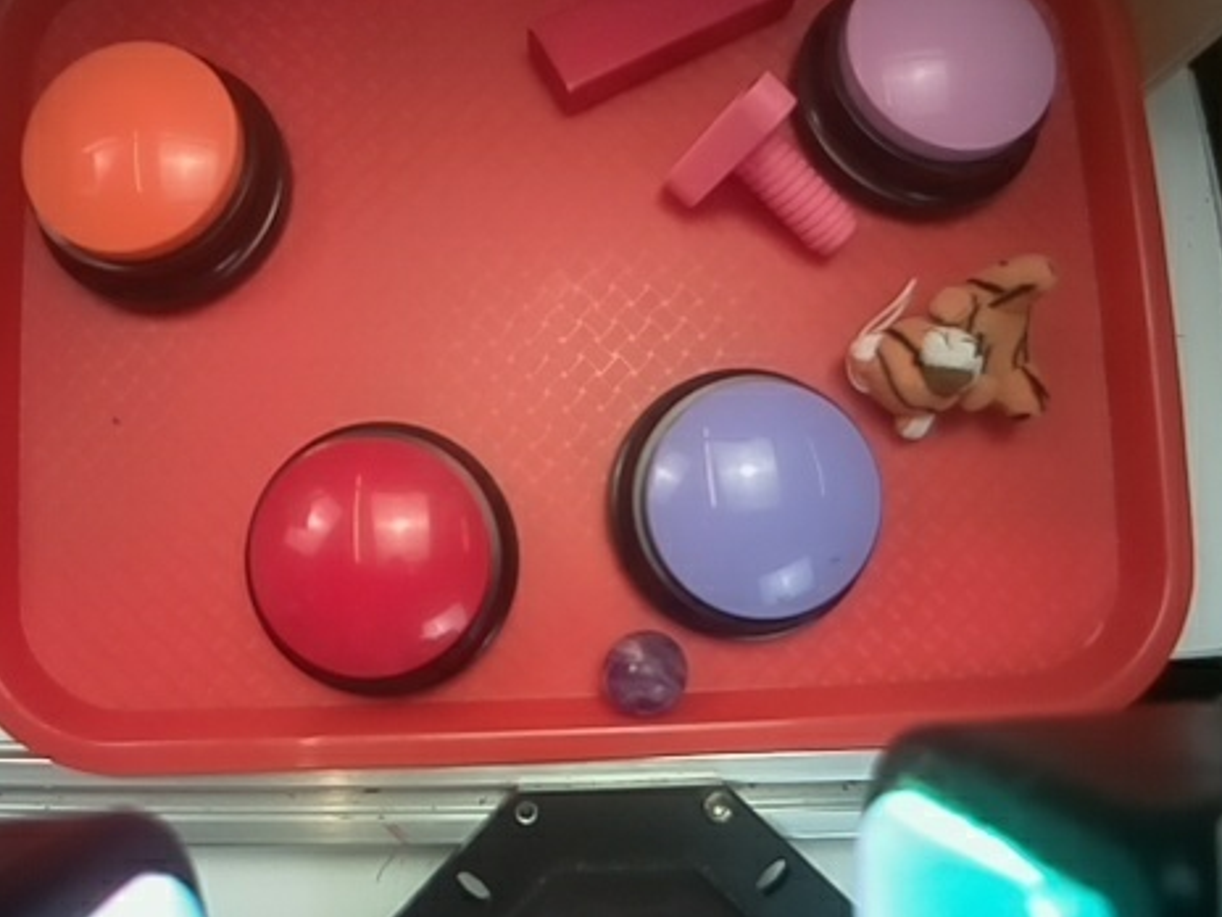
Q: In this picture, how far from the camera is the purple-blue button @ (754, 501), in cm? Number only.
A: 26.1
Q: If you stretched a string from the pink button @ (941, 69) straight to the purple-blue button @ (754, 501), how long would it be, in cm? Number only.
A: 15.2
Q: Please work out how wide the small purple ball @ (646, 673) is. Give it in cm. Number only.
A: 2.6
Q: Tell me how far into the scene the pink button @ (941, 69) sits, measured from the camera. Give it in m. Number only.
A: 0.265
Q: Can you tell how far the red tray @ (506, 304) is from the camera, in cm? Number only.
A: 29.7
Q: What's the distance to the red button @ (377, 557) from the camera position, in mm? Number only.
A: 253
